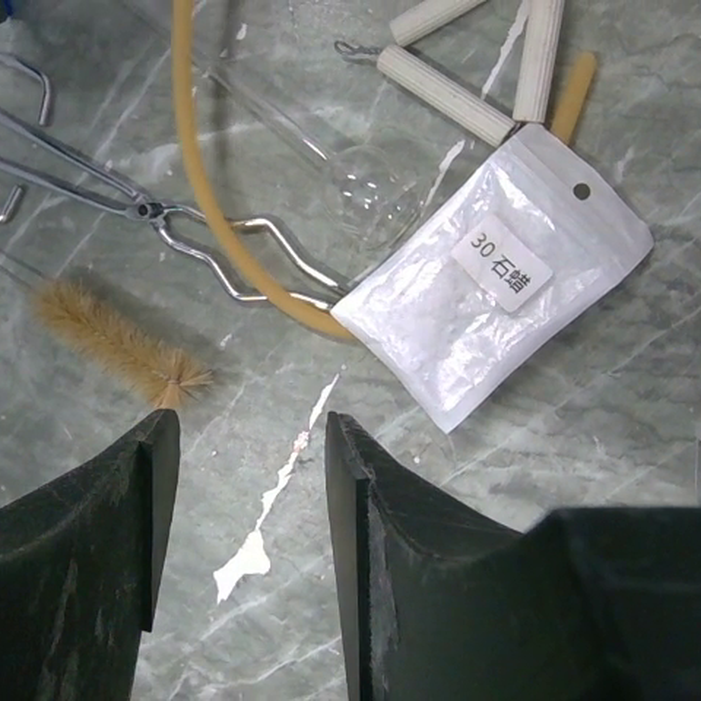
Prompt: Tell me whether the jaws would still fall short of the white packet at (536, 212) once pushed 5 cm along their axis. Write 1 for yes and 0 for no.
Response: 1

Prompt: pointing line of jaws within 5 cm of the brush at (158, 368)
Write 1 for yes and 0 for no.
Response: 0

Prompt: In the photo, does the white packet appear to the left of the hand? Write 1 for yes and 0 for no.
Response: 0

Prompt: Robot self-check: advance 5 cm in gripper direction; still short of the brush at (158, 368)? Write 1 for yes and 0 for no.
Response: 1

